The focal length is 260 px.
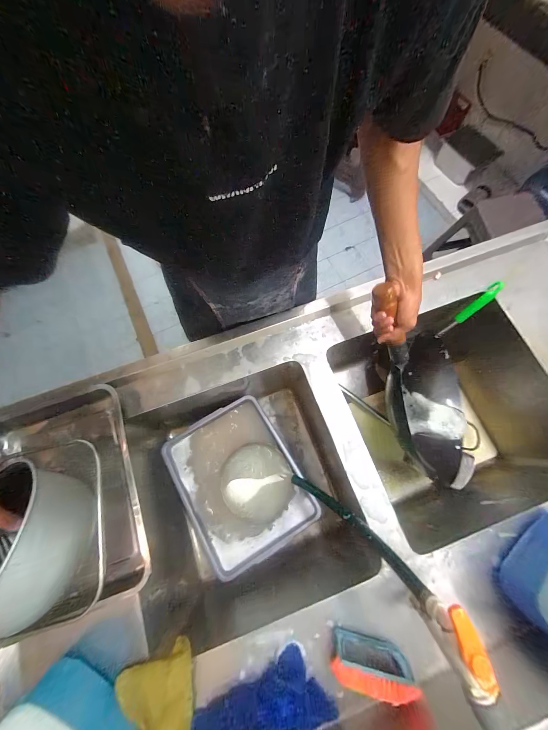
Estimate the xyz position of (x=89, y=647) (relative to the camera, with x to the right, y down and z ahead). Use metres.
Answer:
(-0.327, 0.502, 0.457)

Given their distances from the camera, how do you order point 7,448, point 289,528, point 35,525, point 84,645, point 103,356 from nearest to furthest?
point 35,525, point 84,645, point 7,448, point 289,528, point 103,356

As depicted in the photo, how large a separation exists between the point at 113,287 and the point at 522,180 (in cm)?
269.9

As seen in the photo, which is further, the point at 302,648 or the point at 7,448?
the point at 7,448

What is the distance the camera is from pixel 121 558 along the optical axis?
0.49 m

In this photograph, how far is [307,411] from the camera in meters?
0.85

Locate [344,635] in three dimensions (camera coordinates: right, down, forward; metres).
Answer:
(0.121, 0.470, 0.446)

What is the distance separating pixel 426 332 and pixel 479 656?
0.70 metres

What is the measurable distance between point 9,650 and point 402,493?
924mm

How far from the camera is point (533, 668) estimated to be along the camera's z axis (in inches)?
14.69

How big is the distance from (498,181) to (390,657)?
232.0 centimetres

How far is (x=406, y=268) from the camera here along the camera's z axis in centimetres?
42.9

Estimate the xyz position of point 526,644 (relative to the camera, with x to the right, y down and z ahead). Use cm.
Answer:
(38.6, 42.7, 39.2)

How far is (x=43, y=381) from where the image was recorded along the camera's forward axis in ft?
4.77

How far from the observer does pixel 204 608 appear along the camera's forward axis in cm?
64.9

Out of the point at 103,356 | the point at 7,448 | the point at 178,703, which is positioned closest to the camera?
the point at 178,703

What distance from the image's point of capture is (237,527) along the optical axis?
2.248 feet

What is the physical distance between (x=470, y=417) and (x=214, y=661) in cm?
87.2

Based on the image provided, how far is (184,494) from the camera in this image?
700 millimetres

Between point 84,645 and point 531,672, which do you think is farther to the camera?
point 84,645

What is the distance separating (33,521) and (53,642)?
280 millimetres

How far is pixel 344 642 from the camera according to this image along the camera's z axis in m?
0.44

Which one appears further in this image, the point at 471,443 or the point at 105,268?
the point at 105,268
